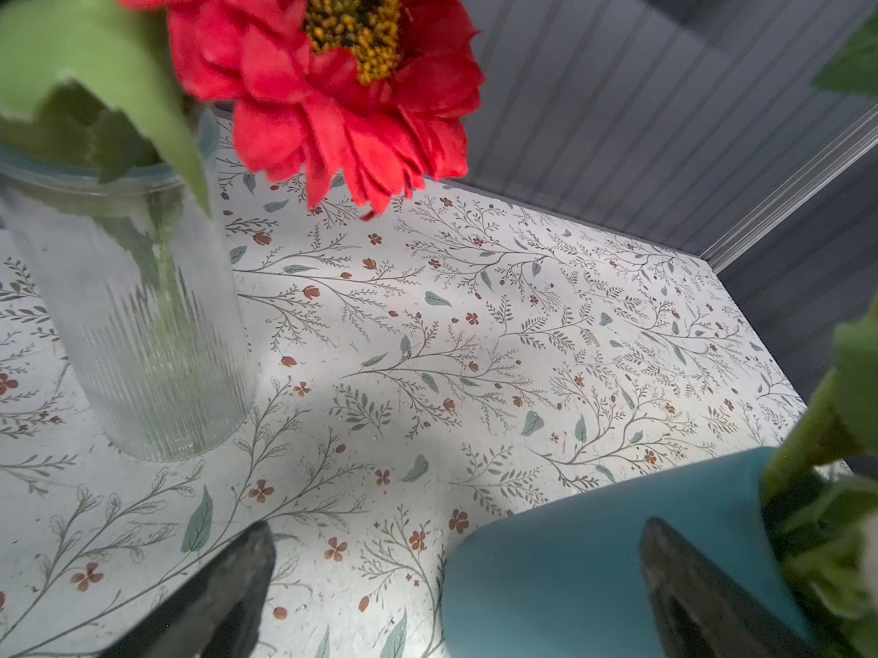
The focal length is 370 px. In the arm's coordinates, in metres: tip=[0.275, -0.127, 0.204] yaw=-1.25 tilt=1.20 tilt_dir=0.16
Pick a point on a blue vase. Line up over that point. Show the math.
Blue vase: pixel (544, 585)
Going straight down, the gripper lands at: (337, 615)
Error right in the picture ~ 0.074 m
Error up in the picture ~ 0.003 m
Picture right, in the arm's axes = (cos(yaw), sin(yaw)) = (cos(-1.25), sin(-1.25)) = (0.315, -0.949)
Picture up, in the arm's axes = (-sin(yaw), cos(yaw)) = (0.949, 0.315)
Move = error right * picture right + error up * picture up = 0.074 * (0.315, -0.949) + 0.003 * (0.949, 0.315) = (0.026, -0.069) m
Goal = tip + move = (0.275, -0.127) + (0.026, -0.069) = (0.301, -0.196) m
Distance to move = sqrt(0.026**2 + (-0.069)**2) = 0.074 m
Lined up before moving (within 0.02 m)? 0.074 >= 0.02, so no
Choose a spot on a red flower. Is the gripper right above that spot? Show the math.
Red flower: pixel (361, 106)
Going straight down, the gripper lands at: (337, 615)
Error right in the picture ~ -0.045 m (measured parallel to the ground, though from here the point appears right of the landing spot)
Error up in the picture ~ 0.070 m
Picture right, in the arm's axes = (cos(yaw), sin(yaw)) = (cos(-1.25), sin(-1.25)) = (0.315, -0.949)
Picture up, in the arm's axes = (-sin(yaw), cos(yaw)) = (0.949, 0.315)
Move = error right * picture right + error up * picture up = -0.045 * (0.315, -0.949) + 0.070 * (0.949, 0.315) = (0.052, 0.065) m
Goal = tip + move = (0.275, -0.127) + (0.052, 0.065) = (0.327, -0.062) m
Distance to move = sqrt(0.052**2 + 0.065**2) = 0.083 m
Lined up (within 0.02 m)? 0.083 >= 0.02, so no
